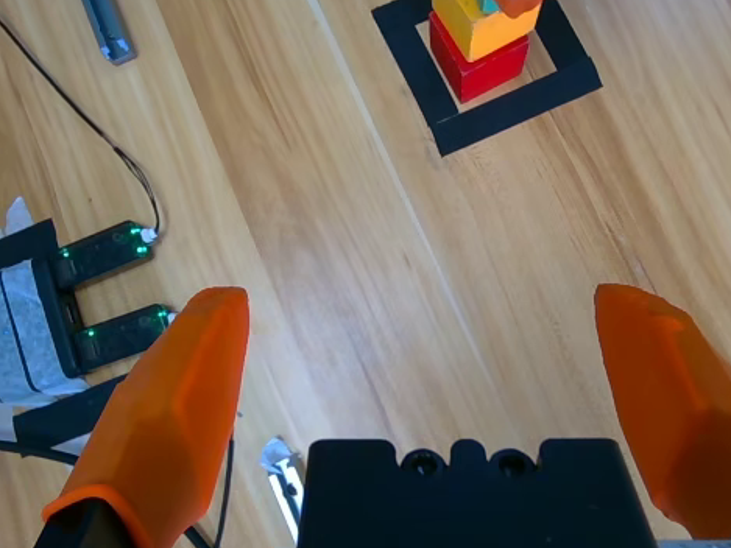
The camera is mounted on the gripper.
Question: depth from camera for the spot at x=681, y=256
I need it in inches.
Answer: It's roughly 13.0 inches from the lens.

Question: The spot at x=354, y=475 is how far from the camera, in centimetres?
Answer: The spot at x=354, y=475 sits about 7.7 centimetres away.

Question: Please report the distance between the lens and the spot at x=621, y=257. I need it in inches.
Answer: Its depth is about 13.1 inches.

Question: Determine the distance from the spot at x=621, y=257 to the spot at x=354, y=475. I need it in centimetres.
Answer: The distance is about 29.6 centimetres.

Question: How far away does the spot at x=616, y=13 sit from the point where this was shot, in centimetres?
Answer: Estimated at 35.0 centimetres.

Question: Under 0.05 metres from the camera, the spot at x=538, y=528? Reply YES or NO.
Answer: NO

